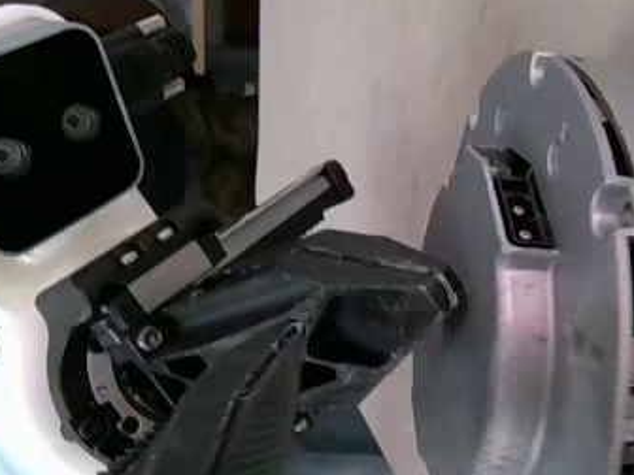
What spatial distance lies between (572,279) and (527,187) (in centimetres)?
2.0

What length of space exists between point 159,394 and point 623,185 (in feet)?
0.350

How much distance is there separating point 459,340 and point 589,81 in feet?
0.150

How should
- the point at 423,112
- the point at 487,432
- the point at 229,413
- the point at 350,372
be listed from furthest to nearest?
1. the point at 423,112
2. the point at 350,372
3. the point at 487,432
4. the point at 229,413

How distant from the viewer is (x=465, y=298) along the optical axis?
4.50 inches

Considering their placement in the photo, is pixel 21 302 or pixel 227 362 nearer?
pixel 227 362

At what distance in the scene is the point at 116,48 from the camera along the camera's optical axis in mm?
192

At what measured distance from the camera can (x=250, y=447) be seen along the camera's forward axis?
0.077 metres

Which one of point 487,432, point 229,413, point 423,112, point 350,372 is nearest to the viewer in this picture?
point 229,413

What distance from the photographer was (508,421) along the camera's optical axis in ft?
0.323

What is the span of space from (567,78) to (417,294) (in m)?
0.045

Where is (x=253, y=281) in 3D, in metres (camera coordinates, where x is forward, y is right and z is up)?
(0.135, -0.011, -0.008)

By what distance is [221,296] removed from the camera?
13.9 centimetres

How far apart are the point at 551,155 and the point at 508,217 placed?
10 millimetres

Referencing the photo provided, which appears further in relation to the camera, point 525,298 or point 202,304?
point 202,304

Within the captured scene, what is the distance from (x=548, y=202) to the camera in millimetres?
96

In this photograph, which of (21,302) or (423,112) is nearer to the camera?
(21,302)

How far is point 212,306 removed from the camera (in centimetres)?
14.0

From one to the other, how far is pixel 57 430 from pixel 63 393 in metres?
0.011

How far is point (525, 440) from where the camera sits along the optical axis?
98 millimetres

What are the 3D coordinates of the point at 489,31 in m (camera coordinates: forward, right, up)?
(0.195, 0.046, 0.055)

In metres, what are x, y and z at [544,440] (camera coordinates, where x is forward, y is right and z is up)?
(0.094, 0.029, -0.026)

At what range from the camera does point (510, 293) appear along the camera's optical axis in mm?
96
